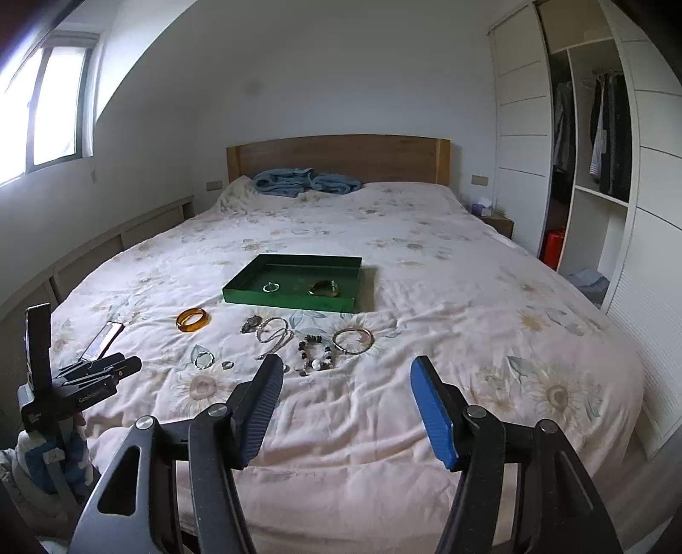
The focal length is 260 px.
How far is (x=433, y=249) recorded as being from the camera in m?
0.838

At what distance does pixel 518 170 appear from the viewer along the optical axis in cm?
158.0

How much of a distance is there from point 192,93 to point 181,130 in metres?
0.426

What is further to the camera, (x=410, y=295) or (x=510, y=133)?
(x=510, y=133)

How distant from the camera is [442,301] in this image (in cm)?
54.7

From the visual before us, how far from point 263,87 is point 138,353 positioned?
227.2 cm

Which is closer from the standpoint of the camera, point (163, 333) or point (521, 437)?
point (521, 437)

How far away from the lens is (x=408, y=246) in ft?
2.829

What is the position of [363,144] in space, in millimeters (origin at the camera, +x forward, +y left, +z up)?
(1847, -132, 1155)

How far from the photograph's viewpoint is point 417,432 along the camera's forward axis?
29.2 centimetres

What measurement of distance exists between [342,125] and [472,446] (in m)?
2.239

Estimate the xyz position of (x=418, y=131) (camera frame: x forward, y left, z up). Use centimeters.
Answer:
(181.0, -58.6, 130.5)

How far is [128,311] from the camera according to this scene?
0.519 m

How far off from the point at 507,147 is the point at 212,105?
2.599m

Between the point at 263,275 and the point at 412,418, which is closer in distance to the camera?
the point at 412,418

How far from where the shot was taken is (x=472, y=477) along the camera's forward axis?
49mm

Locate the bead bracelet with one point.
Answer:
(316, 352)

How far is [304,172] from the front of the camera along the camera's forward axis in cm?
168.8
